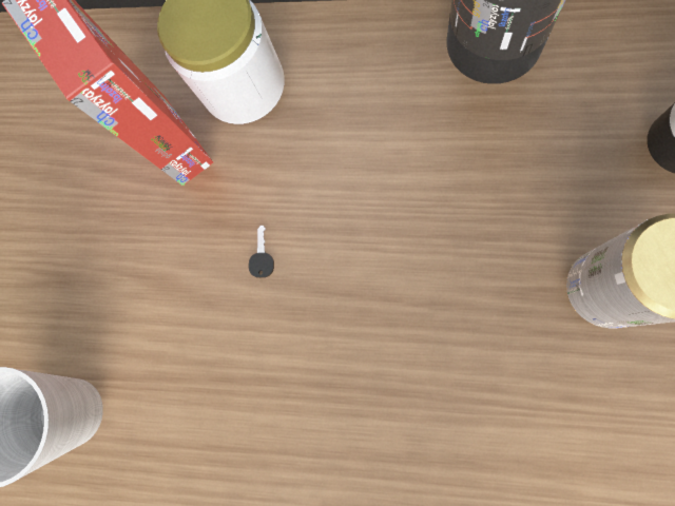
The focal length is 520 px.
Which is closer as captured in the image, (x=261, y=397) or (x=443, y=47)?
(x=261, y=397)

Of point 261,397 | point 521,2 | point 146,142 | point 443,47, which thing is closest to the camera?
point 521,2

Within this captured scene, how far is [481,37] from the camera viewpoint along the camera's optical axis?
0.417 m

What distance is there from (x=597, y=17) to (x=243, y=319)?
1.398ft

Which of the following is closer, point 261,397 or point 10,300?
point 261,397

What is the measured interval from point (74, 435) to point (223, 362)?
129mm

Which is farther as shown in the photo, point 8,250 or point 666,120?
point 8,250

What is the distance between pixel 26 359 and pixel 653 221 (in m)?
0.527

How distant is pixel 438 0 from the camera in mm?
500

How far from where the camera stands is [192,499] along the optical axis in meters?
0.442

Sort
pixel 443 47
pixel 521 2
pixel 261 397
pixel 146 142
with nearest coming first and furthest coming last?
pixel 521 2
pixel 146 142
pixel 261 397
pixel 443 47

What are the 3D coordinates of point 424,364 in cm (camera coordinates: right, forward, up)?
(7.4, 43.8, -9.4)

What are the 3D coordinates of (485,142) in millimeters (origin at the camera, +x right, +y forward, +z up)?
(134, 468, 99)

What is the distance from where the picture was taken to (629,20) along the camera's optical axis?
47.2cm

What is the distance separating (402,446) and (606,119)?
1.098 feet

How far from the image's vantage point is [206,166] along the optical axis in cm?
49.4

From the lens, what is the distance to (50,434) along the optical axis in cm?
37.9

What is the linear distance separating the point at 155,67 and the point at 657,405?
548 millimetres

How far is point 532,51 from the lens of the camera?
17.12 inches

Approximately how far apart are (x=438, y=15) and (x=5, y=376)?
49.2 centimetres

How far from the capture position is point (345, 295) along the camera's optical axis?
45.8 centimetres

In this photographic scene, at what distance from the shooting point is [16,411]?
0.443 meters

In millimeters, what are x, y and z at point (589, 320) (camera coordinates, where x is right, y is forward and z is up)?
(204, 420, -55)
